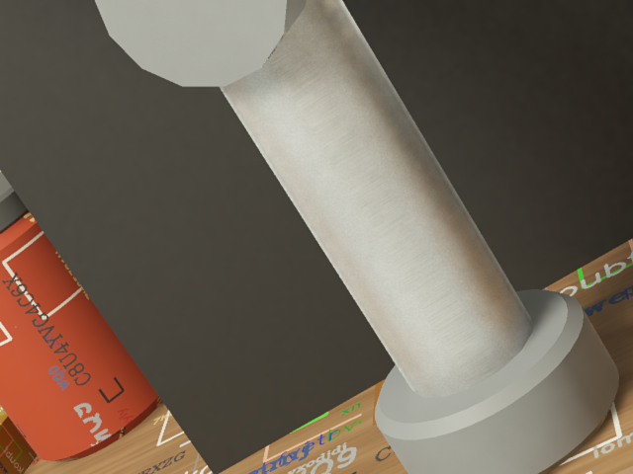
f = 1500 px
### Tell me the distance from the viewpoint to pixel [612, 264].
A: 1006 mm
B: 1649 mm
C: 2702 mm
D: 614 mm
D

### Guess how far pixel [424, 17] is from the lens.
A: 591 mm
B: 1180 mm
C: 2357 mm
A

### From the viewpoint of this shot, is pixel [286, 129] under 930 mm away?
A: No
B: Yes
B

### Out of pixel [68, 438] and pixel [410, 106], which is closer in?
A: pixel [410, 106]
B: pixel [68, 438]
A

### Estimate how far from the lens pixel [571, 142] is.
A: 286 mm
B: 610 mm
B

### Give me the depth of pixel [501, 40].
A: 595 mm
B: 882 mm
A

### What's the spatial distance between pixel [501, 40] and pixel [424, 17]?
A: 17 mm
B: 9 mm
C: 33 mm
C

